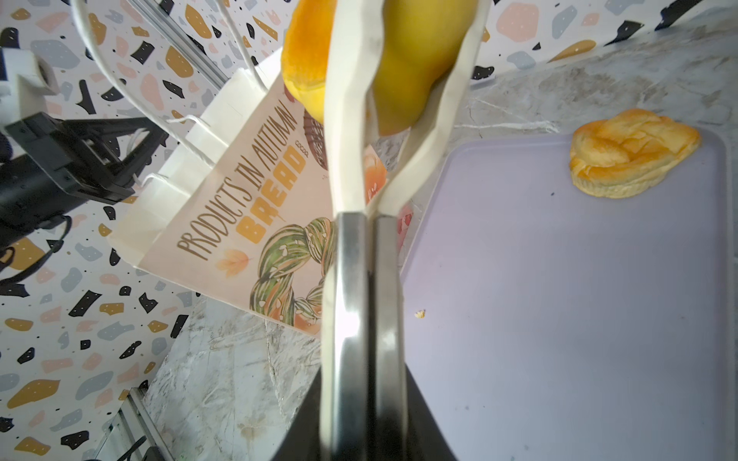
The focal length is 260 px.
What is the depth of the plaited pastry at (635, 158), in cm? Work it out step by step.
Real span ≈ 7.4 cm
Edges: (621, 113), (646, 189)
Span in the image = sqrt((646 - 621)^2 + (189 - 113)^2) = 80 px
Depth = focal length * real span / span in the image = 260 * 7.4 / 80 = 24.1 cm
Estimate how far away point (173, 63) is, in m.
0.658
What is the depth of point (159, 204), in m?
0.256
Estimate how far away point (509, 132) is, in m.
0.386
